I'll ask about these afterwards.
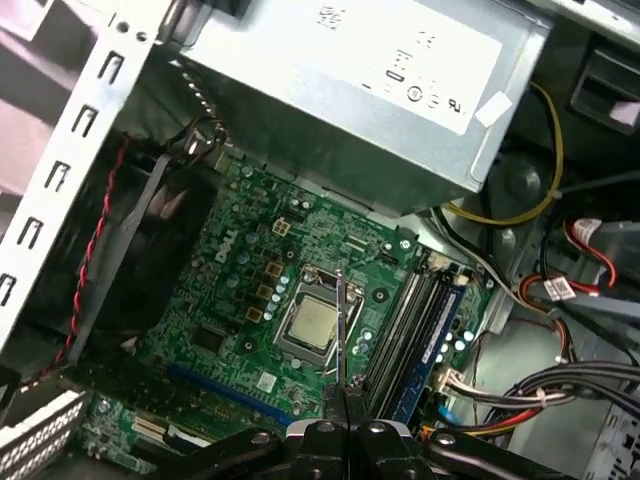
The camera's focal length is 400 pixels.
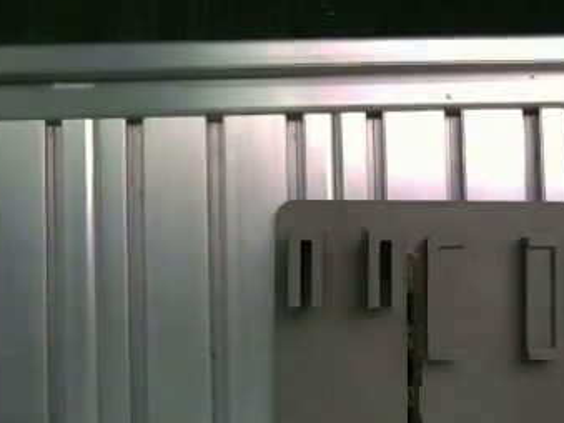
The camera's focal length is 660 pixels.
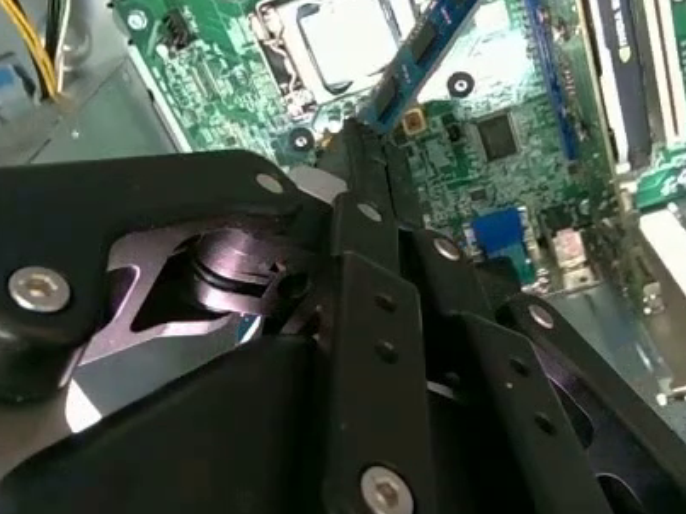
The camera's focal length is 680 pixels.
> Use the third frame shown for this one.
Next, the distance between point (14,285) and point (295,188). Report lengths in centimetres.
~5.9cm
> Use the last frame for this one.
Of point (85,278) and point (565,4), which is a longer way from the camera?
point (565,4)
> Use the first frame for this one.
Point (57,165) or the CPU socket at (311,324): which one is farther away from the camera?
the CPU socket at (311,324)
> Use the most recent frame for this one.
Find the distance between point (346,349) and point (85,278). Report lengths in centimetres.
~3.1cm
